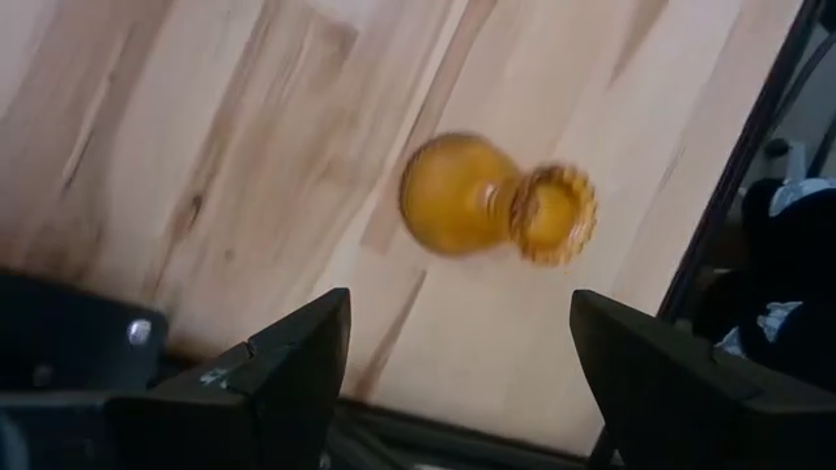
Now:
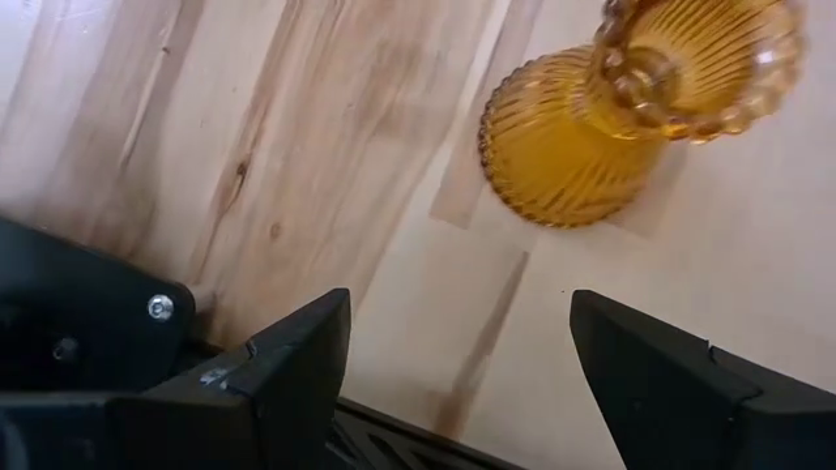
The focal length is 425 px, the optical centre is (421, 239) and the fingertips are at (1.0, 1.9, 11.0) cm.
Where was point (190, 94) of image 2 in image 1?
[140, 127]
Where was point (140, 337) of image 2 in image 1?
[117, 357]
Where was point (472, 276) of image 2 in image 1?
[386, 288]
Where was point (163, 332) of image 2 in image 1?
[140, 349]
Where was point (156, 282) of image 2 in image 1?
[132, 309]
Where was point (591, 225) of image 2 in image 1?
[469, 255]
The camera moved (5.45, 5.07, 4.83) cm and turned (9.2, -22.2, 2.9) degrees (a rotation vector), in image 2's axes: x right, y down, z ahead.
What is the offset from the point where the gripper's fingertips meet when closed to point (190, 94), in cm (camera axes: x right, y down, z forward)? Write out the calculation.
In image 1: (140, 127)
Lens distortion: small
With the camera's turn undone = (140, 127) rotated by (-9.2, 22.2, -2.9) degrees = (338, 217)
Parallax in x = 338 - 190 = 148 px
Pixels from centre = 338 - 421 = -83 px
Depth = (focal length * move right - pixels from centre * move ahead) / parallax = (425 * 5.45 - (-83) * 4.83) / 148 = (2316.25 - (-400.89)) / 148 = 2717.14 / 148 = 18.4 cm
Right of the camera ≈ -10.2 cm
Down from the camera ≈ -6.3 cm
Offset = (right, down, depth) - fingertips = (-10.2, -6.3, 18.4) - (1.0, 1.9, 11.0) = (-11.2, -8.2, 7.4) cm
Is that point where the fingertips would close? no
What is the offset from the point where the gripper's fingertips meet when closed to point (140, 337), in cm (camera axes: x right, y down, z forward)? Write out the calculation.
In image 1: (117, 357)
Lens distortion: small
With the camera's turn undone = (117, 357) rotated by (-9.2, 22.2, -2.9) degrees = (317, 418)
Parallax in x = 317 - 140 = 177 px
Pixels from centre = 317 - 421 = -104 px
Depth = (focal length * move right - pixels from centre * move ahead) / parallax = (425 * 5.45 - (-104) * 4.83) / 177 = (2316.25 - (-502.32)) / 177 = 2818.57 / 177 = 15.9 cm
Right of the camera ≈ -10.7 cm
Down from the camera ≈ 3.7 cm
Offset = (right, down, depth) - fingertips = (-10.7, 3.7, 15.9) - (1.0, 1.9, 11.0) = (-11.7, 1.8, 4.9) cm
Is that point where the fingertips would close? no
